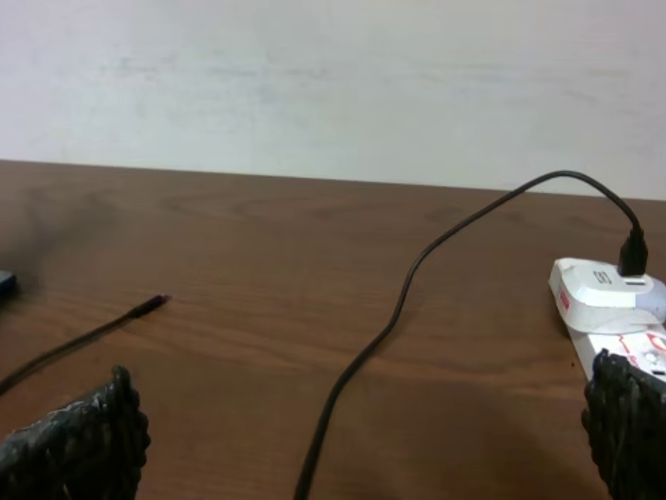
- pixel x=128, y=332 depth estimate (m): 0.369
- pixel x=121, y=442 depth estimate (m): 0.089
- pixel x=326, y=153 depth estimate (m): 0.608
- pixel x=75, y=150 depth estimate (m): 0.681
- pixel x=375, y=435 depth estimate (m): 0.277
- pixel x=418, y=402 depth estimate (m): 0.297
